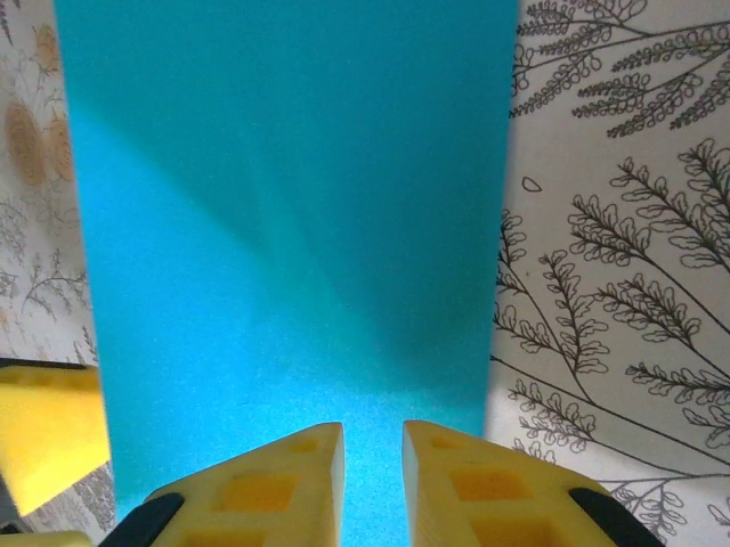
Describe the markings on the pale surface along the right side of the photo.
It has dark line drawings of branching stems with small lobed leaves.

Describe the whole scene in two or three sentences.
A flat, plain rectangle lies on a surface printed with leafy plant drawings, with a soft shadow falling across it. Two gripper fingers reach in from the bottom edge. Part of another object shows at the lower left.

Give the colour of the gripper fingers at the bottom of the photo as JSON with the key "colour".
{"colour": "yellow"}

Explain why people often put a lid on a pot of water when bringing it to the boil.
A lid traps heat and steam, so the water boils sooner and uses less energy.

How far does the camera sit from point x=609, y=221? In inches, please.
3.3 inches.

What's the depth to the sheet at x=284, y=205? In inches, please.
4.0 inches.

